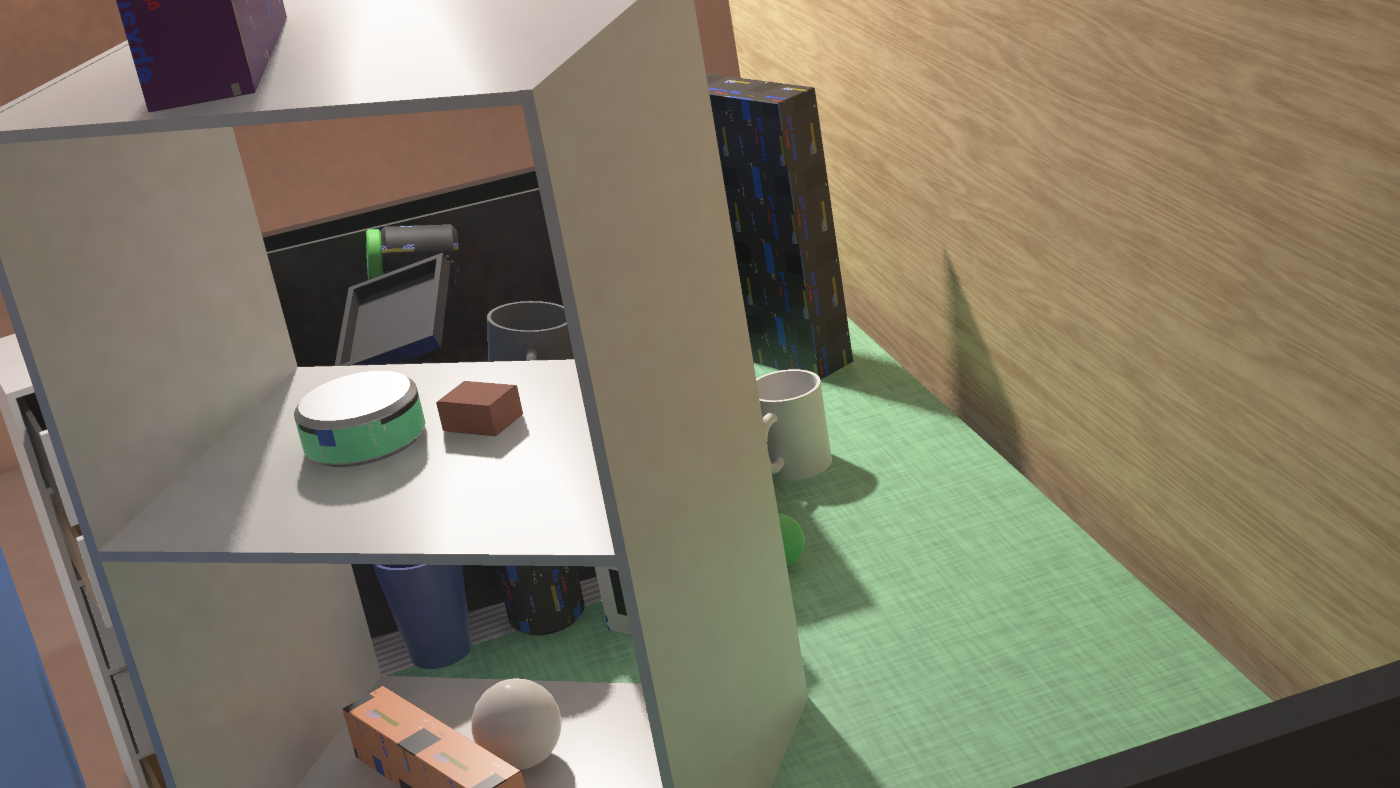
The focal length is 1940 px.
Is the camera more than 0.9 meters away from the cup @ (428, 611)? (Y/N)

Y

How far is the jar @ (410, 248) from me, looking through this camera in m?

About 2.09 meters.

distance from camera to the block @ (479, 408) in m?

Looks like 1.30 meters.

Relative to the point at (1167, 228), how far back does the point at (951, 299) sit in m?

Roughly 0.49 meters.

